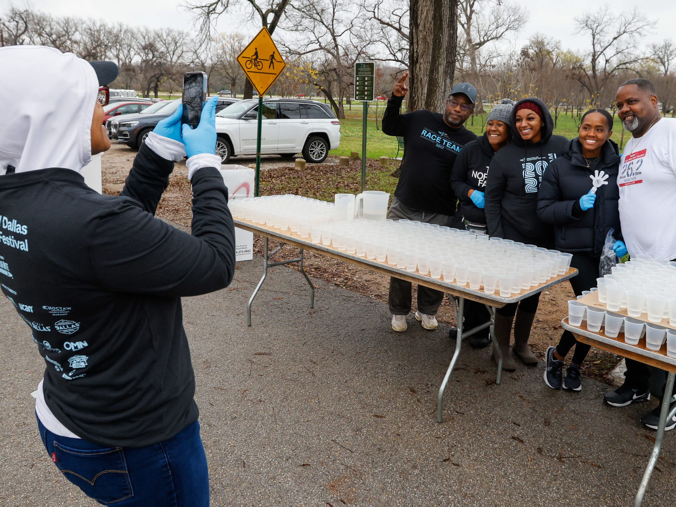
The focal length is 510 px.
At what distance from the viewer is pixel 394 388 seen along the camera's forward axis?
367 centimetres

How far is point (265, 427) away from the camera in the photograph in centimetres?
319

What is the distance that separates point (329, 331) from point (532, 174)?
7.17 ft

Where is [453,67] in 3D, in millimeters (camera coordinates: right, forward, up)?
(1594, 6979, 2567)

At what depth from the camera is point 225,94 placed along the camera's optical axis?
45.4 metres

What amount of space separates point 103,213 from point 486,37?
119 ft

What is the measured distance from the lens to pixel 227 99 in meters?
16.2

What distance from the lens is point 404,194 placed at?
15.0 ft

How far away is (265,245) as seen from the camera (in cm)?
507

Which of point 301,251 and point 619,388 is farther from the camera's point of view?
point 301,251

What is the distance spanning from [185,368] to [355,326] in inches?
129

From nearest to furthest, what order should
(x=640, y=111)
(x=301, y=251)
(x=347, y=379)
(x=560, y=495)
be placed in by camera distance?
(x=560, y=495), (x=640, y=111), (x=347, y=379), (x=301, y=251)

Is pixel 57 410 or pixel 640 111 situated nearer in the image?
pixel 57 410

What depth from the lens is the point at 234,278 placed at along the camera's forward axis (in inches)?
242

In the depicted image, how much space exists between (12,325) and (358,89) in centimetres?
477

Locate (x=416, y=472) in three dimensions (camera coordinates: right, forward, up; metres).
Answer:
(0.43, 2.79, -1.20)

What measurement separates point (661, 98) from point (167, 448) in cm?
4536

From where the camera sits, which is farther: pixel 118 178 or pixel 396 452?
pixel 118 178

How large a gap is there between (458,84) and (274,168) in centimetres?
1082

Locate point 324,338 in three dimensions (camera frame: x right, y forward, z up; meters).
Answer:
(-0.12, 4.47, -0.75)

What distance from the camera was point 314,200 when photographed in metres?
4.90

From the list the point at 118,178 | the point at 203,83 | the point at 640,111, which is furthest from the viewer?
the point at 118,178

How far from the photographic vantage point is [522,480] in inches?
107
